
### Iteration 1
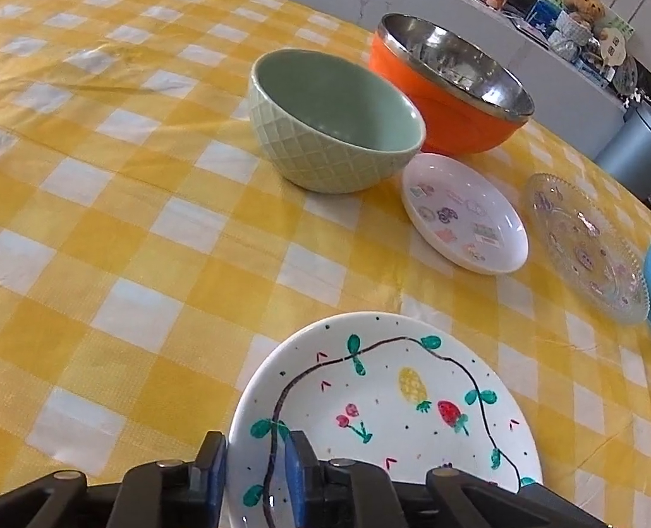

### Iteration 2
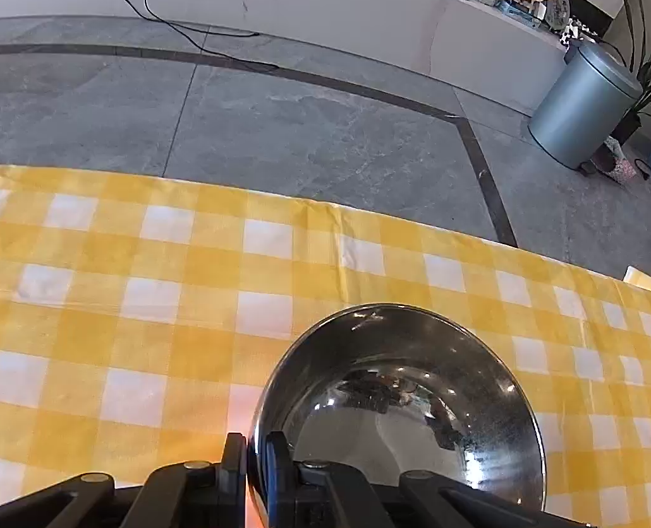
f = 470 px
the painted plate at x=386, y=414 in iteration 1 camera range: 0.19 metres
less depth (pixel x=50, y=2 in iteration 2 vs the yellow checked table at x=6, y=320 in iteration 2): the yellow checked table at x=6, y=320 in iteration 2
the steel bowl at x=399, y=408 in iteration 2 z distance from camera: 0.20 metres
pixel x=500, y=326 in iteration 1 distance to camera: 0.26 metres
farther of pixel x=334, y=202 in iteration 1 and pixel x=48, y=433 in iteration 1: pixel x=334, y=202 in iteration 1
